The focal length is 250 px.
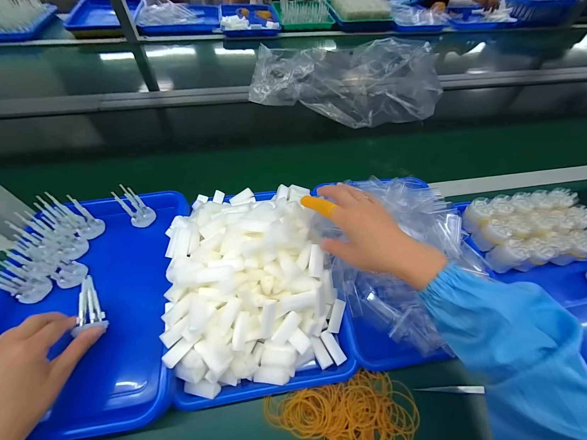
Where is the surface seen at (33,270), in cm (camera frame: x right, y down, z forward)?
(-39.0, 7.5, 38.1)

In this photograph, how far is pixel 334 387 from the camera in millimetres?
332

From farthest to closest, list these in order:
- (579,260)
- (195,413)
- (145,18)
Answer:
(145,18)
(579,260)
(195,413)

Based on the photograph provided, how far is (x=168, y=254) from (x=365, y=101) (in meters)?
0.671

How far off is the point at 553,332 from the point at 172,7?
1.611m

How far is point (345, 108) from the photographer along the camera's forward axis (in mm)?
746

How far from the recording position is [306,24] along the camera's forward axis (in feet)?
3.791

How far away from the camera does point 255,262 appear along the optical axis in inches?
13.63

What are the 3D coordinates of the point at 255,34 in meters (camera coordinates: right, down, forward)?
(-0.168, -0.826, 1.134)

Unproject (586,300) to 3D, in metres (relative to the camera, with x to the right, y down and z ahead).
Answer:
(0.536, 0.147, 0.465)

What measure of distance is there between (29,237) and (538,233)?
31.91 inches

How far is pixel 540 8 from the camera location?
4.305 feet

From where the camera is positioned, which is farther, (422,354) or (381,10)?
(381,10)

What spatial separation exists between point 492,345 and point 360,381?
188mm

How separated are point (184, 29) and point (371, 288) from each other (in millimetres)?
1296

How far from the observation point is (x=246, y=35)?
111.9 centimetres

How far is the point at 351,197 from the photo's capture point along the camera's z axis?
337mm

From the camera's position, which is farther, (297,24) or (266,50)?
(297,24)

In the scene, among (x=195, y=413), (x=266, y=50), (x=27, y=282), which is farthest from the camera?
(x=266, y=50)

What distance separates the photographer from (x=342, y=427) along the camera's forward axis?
1.008ft

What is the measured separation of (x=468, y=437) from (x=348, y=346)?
0.605 feet

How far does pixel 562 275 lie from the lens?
0.467m

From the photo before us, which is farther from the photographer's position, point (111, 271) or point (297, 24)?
point (297, 24)
